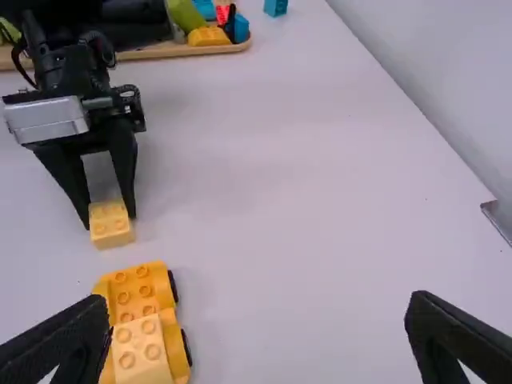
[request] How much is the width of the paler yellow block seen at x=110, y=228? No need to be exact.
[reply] 0.03 meters
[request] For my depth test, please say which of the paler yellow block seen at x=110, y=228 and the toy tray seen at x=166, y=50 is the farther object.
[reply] the toy tray
